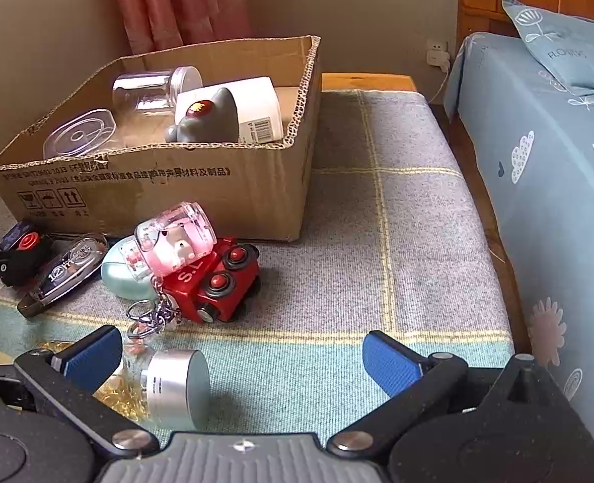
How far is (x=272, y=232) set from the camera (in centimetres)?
23.5

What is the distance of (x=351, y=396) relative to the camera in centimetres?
17.5

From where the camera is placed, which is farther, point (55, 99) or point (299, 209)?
point (55, 99)

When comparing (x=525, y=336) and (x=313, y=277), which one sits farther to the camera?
(x=525, y=336)

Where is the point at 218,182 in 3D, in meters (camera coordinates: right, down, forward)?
(-0.044, -0.034, 0.209)

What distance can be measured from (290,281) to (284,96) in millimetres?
237

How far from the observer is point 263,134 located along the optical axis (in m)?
0.281

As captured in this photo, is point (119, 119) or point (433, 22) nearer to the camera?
point (119, 119)

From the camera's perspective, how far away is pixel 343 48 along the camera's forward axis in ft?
3.955

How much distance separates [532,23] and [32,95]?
47.11 inches

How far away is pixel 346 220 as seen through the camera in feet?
0.849

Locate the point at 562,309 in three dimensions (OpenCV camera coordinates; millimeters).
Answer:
(454, 111, 511)

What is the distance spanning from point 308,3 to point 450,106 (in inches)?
22.73

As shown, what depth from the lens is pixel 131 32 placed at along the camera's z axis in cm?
60.4

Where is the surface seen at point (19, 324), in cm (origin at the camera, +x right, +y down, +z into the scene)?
(-19.3, 5.9, 20.6)

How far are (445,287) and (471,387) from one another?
13.9cm

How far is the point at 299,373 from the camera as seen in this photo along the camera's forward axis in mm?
185

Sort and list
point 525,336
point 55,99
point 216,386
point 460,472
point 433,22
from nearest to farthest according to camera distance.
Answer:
point 460,472
point 216,386
point 55,99
point 525,336
point 433,22

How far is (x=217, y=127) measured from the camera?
8.79 inches

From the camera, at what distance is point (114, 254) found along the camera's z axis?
219mm

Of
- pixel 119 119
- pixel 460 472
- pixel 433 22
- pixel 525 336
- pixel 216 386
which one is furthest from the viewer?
pixel 433 22

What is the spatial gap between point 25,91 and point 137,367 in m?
0.491

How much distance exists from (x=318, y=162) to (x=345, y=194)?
0.149 feet
